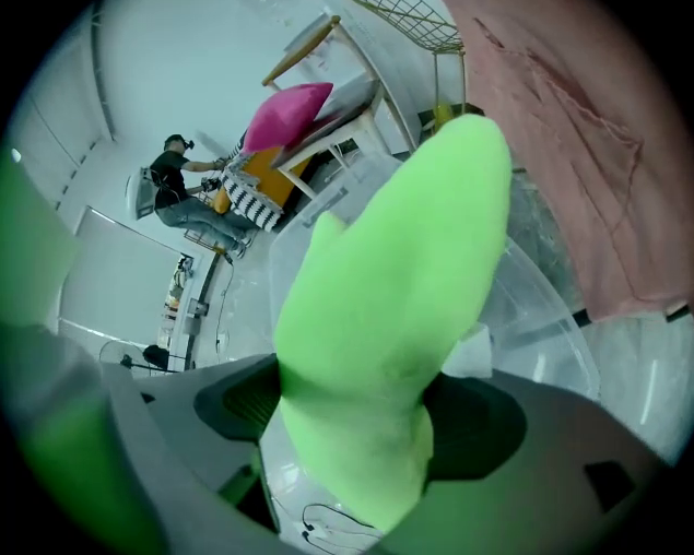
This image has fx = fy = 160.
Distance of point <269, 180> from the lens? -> 0.835m.
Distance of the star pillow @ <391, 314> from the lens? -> 0.050m.
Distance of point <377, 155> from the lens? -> 0.365m.
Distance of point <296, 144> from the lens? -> 0.373m.
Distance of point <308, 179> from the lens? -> 1.240m.
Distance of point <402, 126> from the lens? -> 0.489m.
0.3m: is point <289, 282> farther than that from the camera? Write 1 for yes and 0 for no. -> 1
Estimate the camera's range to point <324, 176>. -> 1.113m.
